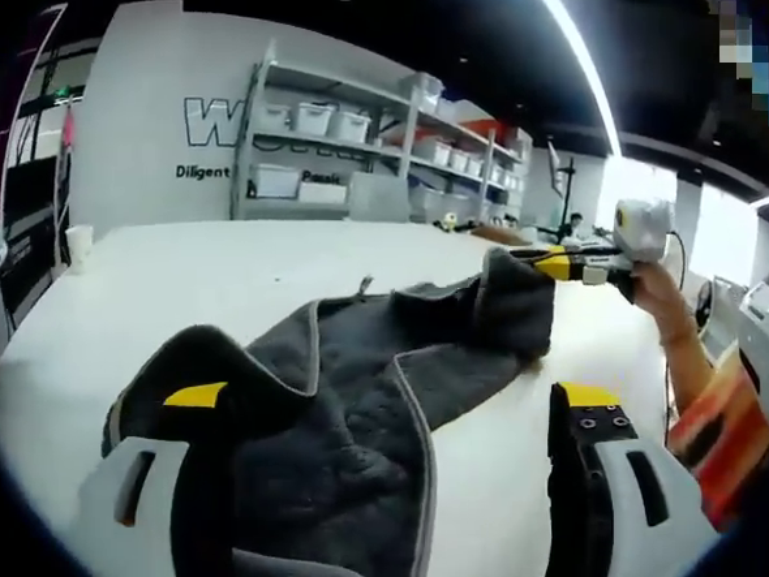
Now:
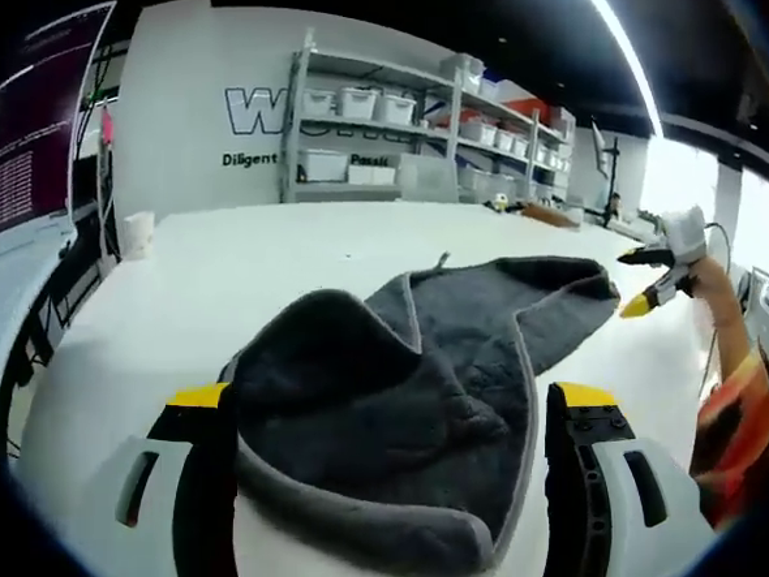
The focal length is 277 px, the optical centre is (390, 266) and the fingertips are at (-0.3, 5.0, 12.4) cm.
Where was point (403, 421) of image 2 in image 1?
[289, 470]
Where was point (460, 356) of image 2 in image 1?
[350, 400]
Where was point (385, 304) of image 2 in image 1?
[290, 334]
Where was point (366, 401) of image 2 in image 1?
[255, 448]
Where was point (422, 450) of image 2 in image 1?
[309, 501]
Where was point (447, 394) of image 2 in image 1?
[336, 443]
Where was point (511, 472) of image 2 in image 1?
[413, 525]
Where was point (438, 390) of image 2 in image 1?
[327, 438]
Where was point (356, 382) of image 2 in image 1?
[246, 424]
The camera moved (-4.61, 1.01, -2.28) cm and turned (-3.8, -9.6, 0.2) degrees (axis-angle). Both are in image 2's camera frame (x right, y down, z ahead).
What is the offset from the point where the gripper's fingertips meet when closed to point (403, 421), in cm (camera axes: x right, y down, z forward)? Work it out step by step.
In image 1: (289, 470)
Lens distortion: too large to triangulate
Depth by eye ≈ 16.5 cm
Right of the camera ≈ 0.9 cm
Down from the camera ≈ 10.4 cm
From the fingertips = (right, down, depth) − fingertips = (0.9, 10.4, 16.5) − (-0.3, 5.0, 12.4) = (1.2, 5.4, 4.1) cm
Is that point where the fingertips would close? no
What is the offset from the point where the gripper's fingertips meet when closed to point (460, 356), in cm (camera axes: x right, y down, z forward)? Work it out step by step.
In image 1: (350, 400)
Lens distortion: too large to triangulate
Depth by eye ≈ 24.5 cm
Right of the camera ≈ 6.7 cm
Down from the camera ≈ 8.5 cm
From the fingertips = (right, down, depth) − fingertips = (6.7, 8.5, 24.5) − (-0.3, 5.0, 12.4) = (7.0, 3.5, 12.1) cm
Is that point where the fingertips would close? no
